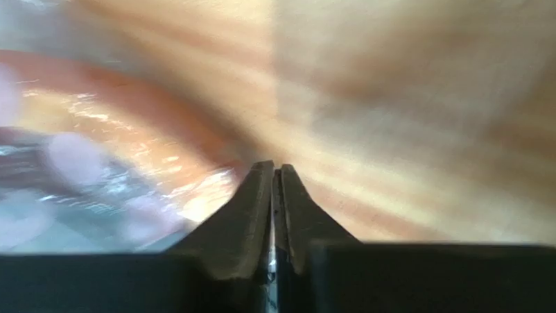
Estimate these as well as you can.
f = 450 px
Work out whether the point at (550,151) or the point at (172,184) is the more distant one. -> Probably the point at (172,184).
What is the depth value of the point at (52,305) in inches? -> The depth is 1.3 inches.
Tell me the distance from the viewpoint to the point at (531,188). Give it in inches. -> Estimated at 5.1 inches.
